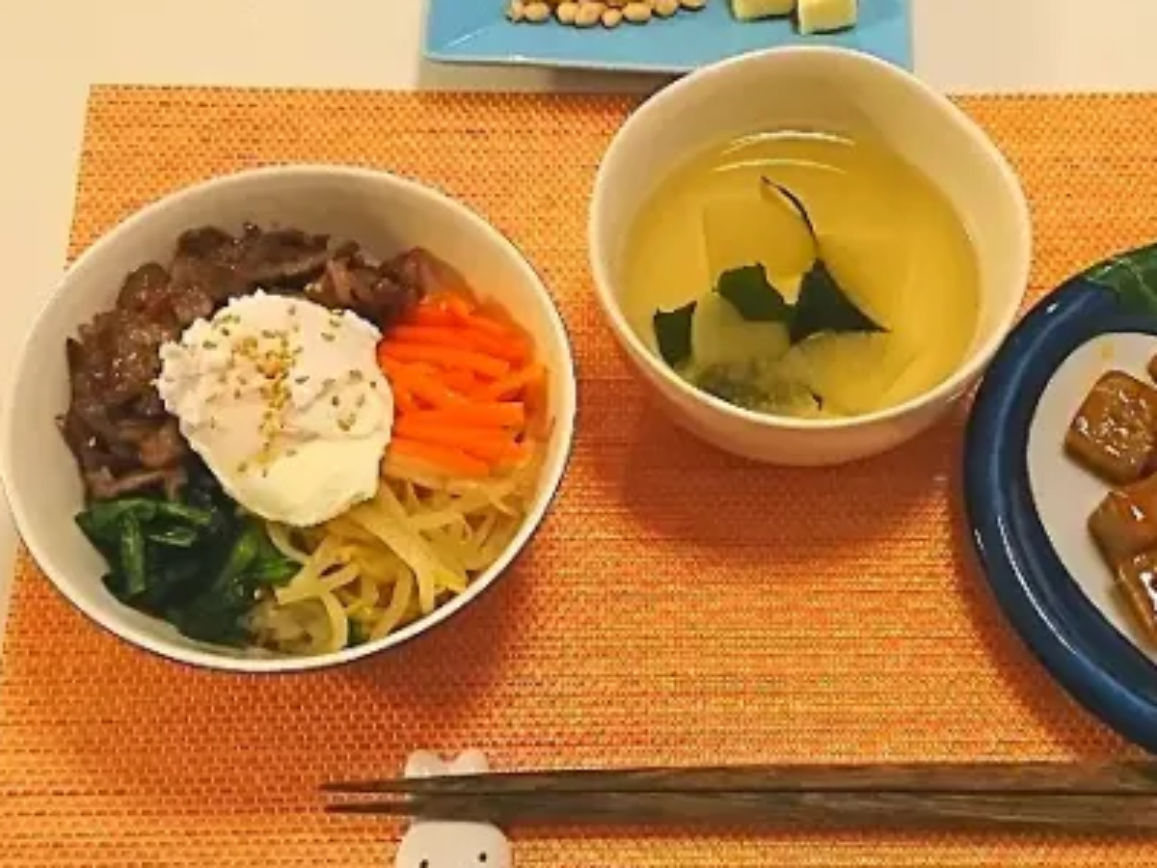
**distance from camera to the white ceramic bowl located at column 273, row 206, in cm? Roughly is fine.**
The camera is 60 cm from the white ceramic bowl located at column 273, row 206.

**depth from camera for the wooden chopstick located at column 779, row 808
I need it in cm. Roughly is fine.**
That's 57 cm.

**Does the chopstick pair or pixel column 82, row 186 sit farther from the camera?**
That's pixel column 82, row 186.

